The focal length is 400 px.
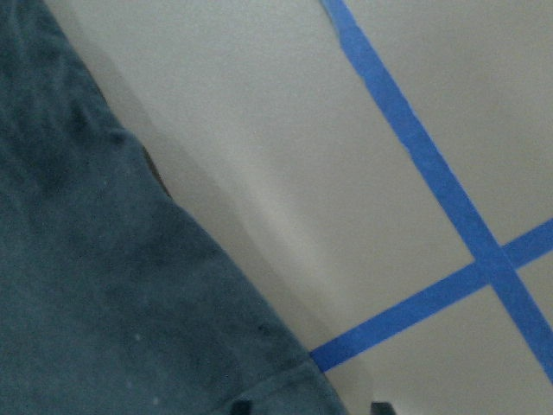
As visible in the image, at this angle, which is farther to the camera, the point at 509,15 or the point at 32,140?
the point at 32,140

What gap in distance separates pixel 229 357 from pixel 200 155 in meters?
0.083

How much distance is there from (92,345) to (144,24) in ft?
0.455

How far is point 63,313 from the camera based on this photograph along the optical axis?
17.3 cm

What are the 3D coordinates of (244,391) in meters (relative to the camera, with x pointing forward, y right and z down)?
(0.158, -0.013, 0.073)

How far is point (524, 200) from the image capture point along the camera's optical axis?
146mm

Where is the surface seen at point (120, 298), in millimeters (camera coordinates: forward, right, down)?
(168, -66, 39)

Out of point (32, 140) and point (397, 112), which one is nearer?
point (397, 112)

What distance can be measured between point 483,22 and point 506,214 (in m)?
0.071

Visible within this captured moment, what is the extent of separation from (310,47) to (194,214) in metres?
0.083

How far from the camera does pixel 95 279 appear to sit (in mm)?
170

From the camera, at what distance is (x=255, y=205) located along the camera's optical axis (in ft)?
0.537

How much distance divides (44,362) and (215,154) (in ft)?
0.387

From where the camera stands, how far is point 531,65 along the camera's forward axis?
0.145 meters

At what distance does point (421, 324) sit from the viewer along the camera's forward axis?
15.3 centimetres

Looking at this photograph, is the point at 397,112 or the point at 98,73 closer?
the point at 397,112

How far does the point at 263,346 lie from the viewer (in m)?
0.158

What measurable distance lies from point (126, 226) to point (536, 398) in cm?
17.2

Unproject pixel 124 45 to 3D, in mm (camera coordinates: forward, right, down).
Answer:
(172, -66, -69)

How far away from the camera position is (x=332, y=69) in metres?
0.157

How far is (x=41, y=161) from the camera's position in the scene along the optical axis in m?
0.175
